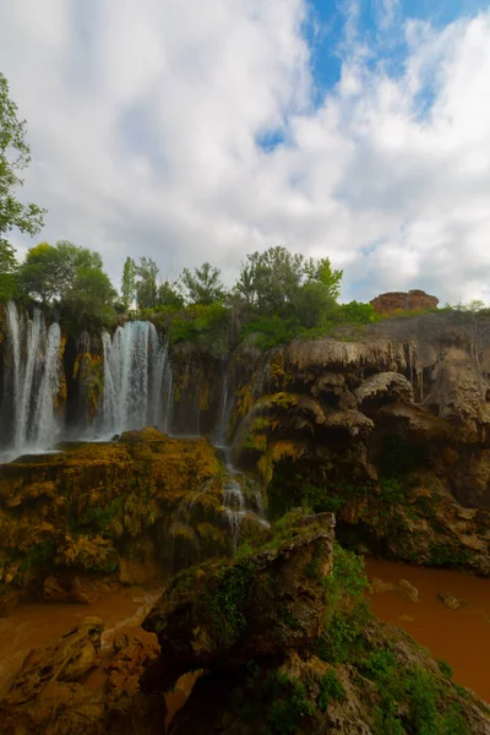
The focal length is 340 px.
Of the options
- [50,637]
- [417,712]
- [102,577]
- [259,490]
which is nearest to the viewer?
[417,712]

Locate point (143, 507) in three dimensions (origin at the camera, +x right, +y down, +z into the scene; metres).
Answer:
(-3.25, 4.51, 11.01)

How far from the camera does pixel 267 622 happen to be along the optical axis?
4.73m

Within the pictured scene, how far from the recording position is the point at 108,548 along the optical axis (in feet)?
33.4

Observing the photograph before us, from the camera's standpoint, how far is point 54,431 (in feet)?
51.0

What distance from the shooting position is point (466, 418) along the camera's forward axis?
12984 millimetres

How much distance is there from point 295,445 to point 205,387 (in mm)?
6805

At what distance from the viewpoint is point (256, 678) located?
15.6ft

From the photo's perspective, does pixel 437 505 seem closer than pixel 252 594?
No

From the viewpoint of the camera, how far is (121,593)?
976 centimetres

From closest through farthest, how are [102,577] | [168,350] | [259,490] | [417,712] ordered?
[417,712]
[102,577]
[259,490]
[168,350]

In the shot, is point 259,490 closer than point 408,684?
No

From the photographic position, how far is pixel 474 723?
481 cm

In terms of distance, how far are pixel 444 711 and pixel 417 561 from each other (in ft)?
28.4

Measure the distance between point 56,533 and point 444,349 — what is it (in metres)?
16.8

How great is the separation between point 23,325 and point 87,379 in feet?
11.7

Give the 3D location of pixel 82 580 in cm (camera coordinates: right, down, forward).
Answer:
(-458, 600, 966)

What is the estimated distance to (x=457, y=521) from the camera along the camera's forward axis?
1271 centimetres

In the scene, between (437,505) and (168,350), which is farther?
(168,350)

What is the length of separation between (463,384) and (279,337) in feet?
25.9

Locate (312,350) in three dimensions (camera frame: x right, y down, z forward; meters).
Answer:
(2.88, -0.70, 14.47)

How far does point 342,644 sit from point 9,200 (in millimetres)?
16065

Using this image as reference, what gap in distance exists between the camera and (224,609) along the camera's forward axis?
16.0 ft
